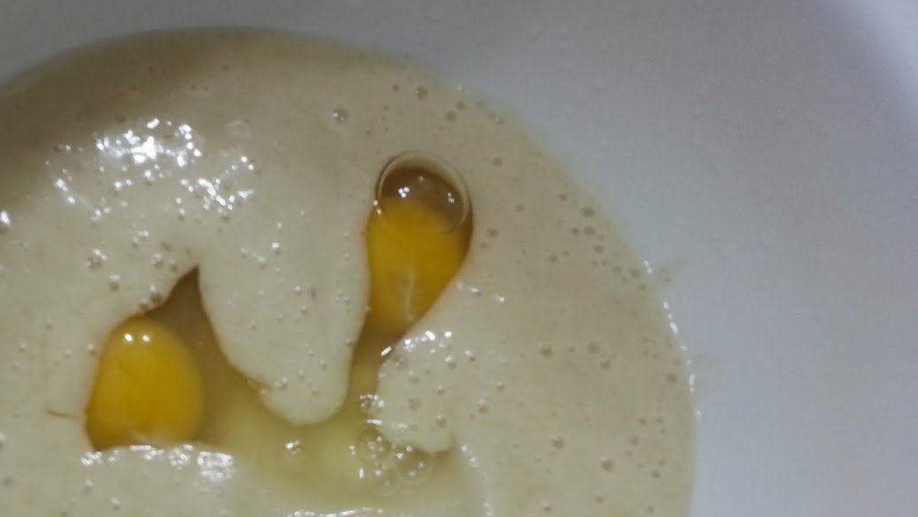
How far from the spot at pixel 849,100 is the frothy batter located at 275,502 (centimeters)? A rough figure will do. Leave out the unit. 16
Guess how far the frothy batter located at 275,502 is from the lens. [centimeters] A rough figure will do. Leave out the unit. 45
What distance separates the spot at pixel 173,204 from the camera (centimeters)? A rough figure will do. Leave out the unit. 47
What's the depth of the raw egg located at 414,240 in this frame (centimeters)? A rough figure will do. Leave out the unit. 48
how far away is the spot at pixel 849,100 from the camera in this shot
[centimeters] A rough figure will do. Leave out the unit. 43
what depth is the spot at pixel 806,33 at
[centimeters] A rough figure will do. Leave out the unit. 43
